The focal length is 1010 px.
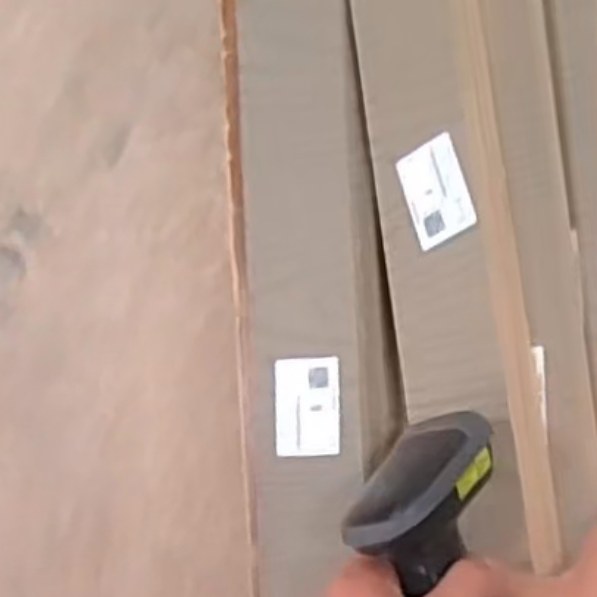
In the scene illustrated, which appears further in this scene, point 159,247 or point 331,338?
point 159,247

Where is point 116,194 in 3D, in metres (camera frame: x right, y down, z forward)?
(-0.241, -0.136, 1.396)

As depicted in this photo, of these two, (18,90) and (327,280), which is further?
(18,90)

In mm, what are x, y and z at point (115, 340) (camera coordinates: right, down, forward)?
(-243, 58, 1373)

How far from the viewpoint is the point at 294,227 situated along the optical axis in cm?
64.8

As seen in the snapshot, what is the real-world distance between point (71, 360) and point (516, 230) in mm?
907

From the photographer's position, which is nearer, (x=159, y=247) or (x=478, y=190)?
(x=478, y=190)

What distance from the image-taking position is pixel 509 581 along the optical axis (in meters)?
0.508

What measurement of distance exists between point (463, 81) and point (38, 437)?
3.111 ft

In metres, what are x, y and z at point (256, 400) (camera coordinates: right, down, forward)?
(-0.026, 0.065, 0.636)

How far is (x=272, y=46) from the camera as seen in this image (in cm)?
66.0

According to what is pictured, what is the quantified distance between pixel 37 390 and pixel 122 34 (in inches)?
19.16

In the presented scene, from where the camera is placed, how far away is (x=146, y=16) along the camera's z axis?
1396 millimetres

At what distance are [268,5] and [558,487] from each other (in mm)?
350

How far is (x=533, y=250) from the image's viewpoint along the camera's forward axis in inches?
23.54

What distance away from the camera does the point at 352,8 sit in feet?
2.154

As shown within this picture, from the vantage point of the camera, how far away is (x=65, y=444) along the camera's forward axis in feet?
4.480

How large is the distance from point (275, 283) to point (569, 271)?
0.182 meters

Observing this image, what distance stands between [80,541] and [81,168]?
1.643ft

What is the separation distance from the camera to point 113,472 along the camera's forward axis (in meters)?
1.332

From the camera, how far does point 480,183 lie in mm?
596
